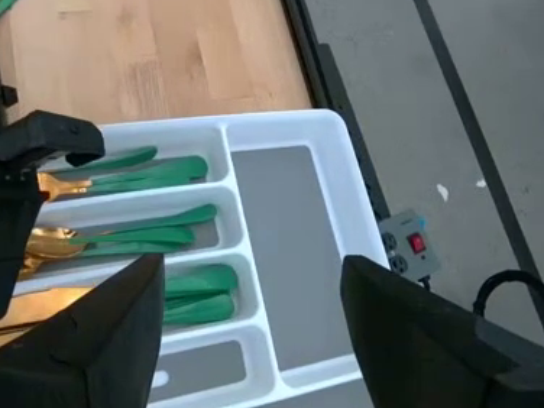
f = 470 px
Check: the slim green handle near 203,213 lies to the left of the end effector?
Answer:
yep
How much approach distance remains between the fingertips and the slim green handle near 203,213? Roughly is fine.
Answer:
295 millimeters
